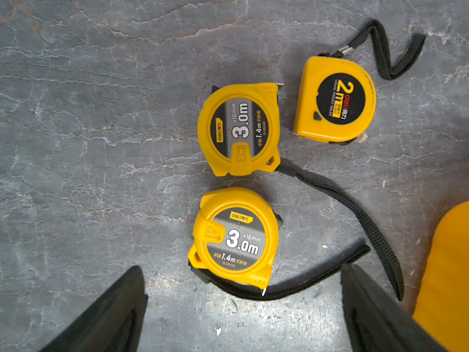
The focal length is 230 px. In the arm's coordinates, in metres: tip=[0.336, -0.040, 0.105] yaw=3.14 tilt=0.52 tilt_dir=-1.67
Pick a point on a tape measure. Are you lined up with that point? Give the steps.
Tape measure: pixel (235, 231)
Where the gripper would land: (235, 233)
Offset right in the picture: about 0.000 m
Offset up in the picture: about 0.002 m
Picture right, in the arm's axes = (cos(yaw), sin(yaw)) = (cos(3.14), sin(3.14)) = (-1.000, 0.002)
Picture up, in the arm's axes = (-sin(yaw), cos(yaw)) = (-0.002, -1.000)
Move = offset right * picture right + offset up * picture up = 0.000 * (-1.000, 0.002) + 0.002 * (-0.002, -1.000) = (0.000, -0.002) m
New position = tip + move = (0.336, -0.040) + (0.000, -0.002) = (0.336, -0.042) m
Distance to move = sqrt(0.000^2 + (-0.002)^2) = 0.002 m
Lined up (within 0.02 m)? 0.002 < 0.02, so yes
